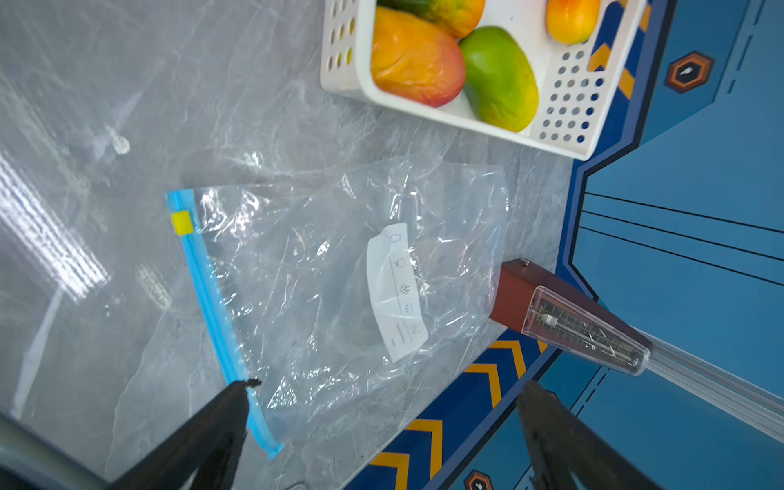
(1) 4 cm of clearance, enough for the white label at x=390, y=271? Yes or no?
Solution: No
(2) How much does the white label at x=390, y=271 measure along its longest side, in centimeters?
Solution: Approx. 13.4 cm
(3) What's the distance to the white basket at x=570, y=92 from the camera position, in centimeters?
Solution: Approx. 34.4 cm
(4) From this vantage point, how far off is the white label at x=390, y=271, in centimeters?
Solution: Approx. 29.9 cm
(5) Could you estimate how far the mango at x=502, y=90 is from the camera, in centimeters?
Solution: Approx. 26.0 cm
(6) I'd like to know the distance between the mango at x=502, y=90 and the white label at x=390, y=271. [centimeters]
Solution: Approx. 19.8 cm
